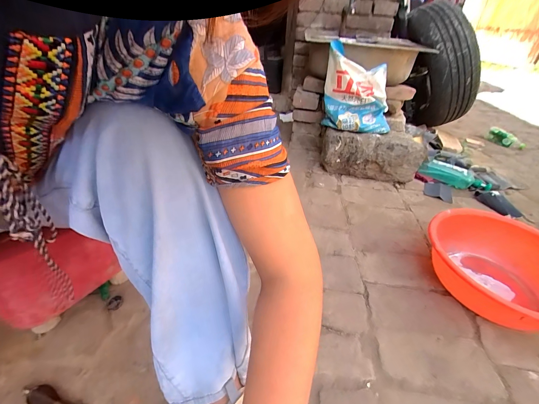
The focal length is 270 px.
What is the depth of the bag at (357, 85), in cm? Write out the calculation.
Edges: (338, 40), (338, 129)
Physical size ≈ 35.5 cm
Size in pixels = 129 − 40 = 89 px
Depth = focal length × physical size / size in pixels = 270 × 35.5 / 89 = 107.7 cm
